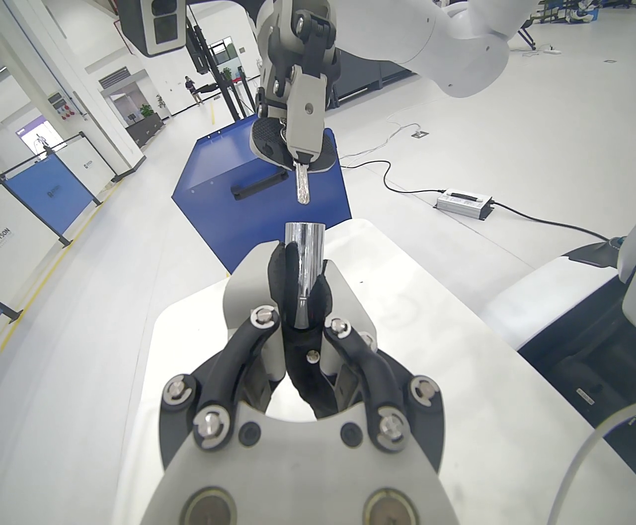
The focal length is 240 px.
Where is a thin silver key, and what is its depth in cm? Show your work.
Position in the image: (301, 168)
Edge pixels: (301, 164), (303, 204)
Size in the image = sqrt((303 - 301)^2 + (204 - 164)^2) = 40 px
Real size ≈ 2.5 cm
Depth = focal length * real size / size in the image = 240 * 2.5 / 40 = 15.0 cm
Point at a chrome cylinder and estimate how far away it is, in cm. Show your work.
Position in the image: (308, 235)
Edge pixels: (300, 328), (305, 223)
Size in the image = sqrt((305 - 300)^2 + (328 - 223)^2) = 105 px
Real size ≈ 4.8 cm
Depth = focal length * real size / size in the image = 240 * 4.8 / 105 = 11.0 cm
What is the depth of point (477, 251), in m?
1.149
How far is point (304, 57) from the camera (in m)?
0.134
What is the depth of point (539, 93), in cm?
214.3
